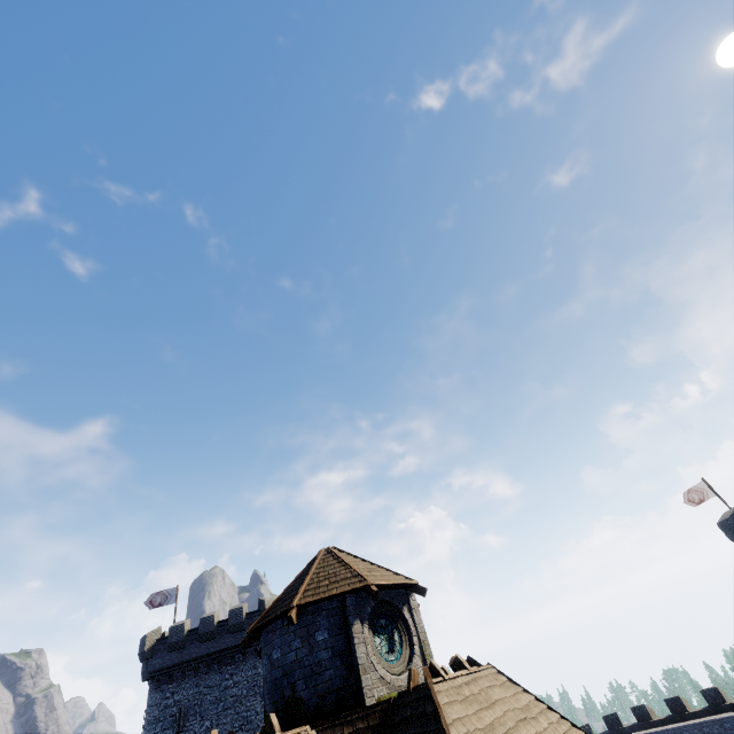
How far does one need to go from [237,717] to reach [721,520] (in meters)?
40.1

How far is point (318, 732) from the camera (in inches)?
364

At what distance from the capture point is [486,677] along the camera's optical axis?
10.2m

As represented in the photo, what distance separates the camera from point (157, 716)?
29016mm

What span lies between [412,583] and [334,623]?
3169 mm

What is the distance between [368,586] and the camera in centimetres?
1161

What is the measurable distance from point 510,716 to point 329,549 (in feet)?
25.1

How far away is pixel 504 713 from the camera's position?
362 inches

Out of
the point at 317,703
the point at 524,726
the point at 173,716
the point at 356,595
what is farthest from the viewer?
the point at 173,716

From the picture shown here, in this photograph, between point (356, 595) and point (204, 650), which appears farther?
point (204, 650)

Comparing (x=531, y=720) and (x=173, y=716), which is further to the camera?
(x=173, y=716)

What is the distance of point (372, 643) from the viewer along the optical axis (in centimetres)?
1127

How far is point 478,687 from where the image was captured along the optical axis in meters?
9.66

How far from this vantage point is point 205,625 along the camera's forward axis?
32125mm

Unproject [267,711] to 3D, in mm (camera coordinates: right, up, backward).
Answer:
(-2944, -10227, -10891)

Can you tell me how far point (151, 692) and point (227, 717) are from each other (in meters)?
6.79

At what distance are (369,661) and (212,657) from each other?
95.2 feet

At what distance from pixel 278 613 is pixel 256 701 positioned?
26.8 meters

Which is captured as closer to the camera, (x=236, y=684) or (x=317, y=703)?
(x=317, y=703)

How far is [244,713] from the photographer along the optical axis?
28953 mm

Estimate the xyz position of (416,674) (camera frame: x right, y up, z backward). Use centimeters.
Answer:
(134, -829, -988)

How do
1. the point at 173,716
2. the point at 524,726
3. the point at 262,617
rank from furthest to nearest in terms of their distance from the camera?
1. the point at 173,716
2. the point at 262,617
3. the point at 524,726

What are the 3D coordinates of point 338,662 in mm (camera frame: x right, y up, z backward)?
(-806, -8468, -10523)
